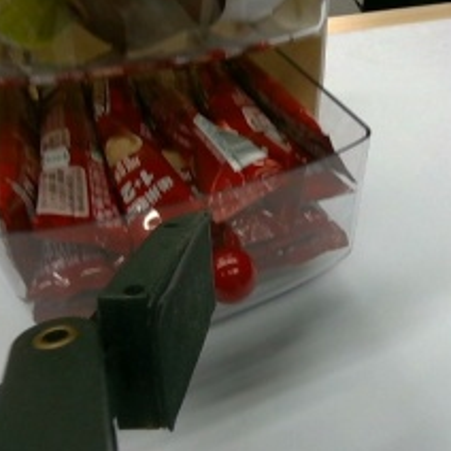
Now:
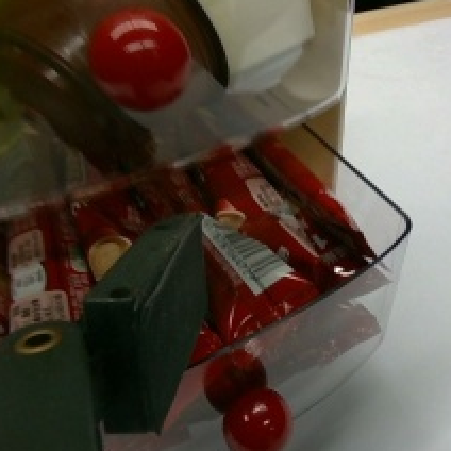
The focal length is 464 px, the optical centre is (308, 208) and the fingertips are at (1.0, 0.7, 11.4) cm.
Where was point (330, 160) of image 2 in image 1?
[314, 92]
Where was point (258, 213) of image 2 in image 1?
[249, 131]
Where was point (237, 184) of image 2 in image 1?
[234, 110]
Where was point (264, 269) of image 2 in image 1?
[245, 154]
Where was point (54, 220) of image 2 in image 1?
[79, 123]
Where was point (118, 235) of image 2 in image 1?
[131, 133]
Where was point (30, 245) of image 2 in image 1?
[59, 138]
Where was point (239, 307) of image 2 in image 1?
[221, 177]
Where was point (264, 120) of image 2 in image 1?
[255, 38]
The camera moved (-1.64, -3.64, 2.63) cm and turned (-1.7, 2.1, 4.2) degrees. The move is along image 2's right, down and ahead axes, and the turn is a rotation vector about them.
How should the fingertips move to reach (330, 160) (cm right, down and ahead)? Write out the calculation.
Same point in image 1: (314, 92)
Lens distortion: small
Corrected for the turn = (314, 92) rotated by (1.7, -2.1, -4.2) degrees = (288, 78)
Parallax in y = 78 - 160 = -82 px
Pixels from centre = 78 - 208 = -130 px
Depth = (focal length * move down - pixels from centre * move ahead) / parallax = (464 * (-3.64) - (-130) * 2.63) / (-82) = (-1688.96 - (-341.9)) / (-82) = -1347.06 / (-82) = 16.4 cm
Right of the camera = (x - centre x) * depth / focal length = (330 - 308) * 16.4 / 464 = 0.8 cm
Down from the camera = (y - centre y) * depth / focal length = (160 - 208) * 16.4 / 464 = -1.7 cm
From the fingertips = (right, down, depth) - fingertips = (0.8, -1.7, 16.4) - (1.0, 0.7, 11.4) = (-0.2, -2.4, 5.0) cm
Would closing now pinch that exact spot? no
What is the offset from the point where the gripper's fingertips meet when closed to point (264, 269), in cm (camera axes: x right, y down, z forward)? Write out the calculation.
Same point in image 1: (245, 154)
Lens distortion: small
Corrected for the turn = (245, 154) rotated by (1.7, -2.1, -4.2) degrees = (223, 145)
Parallax in y = 145 - 269 = -124 px
Pixels from centre = 145 - 208 = -63 px
Depth = (focal length * move down - pixels from centre * move ahead) / parallax = (464 * (-3.64) - (-63) * 2.63) / (-124) = (-1688.96 - (-165.69)) / (-124) = -1523.27 / (-124) = 12.3 cm
Right of the camera = (x - centre x) * depth / focal length = (264 - 308) * 12.3 / 464 = -1.2 cm
Down from the camera = (y - centre y) * depth / focal length = (269 - 208) * 12.3 / 464 = 1.6 cm
From the fingertips = (right, down, depth) - fingertips = (-1.2, 1.6, 12.3) - (1.0, 0.7, 11.4) = (-2.2, 0.9, 0.9) cm
Would closing now pinch that exact spot? maybe
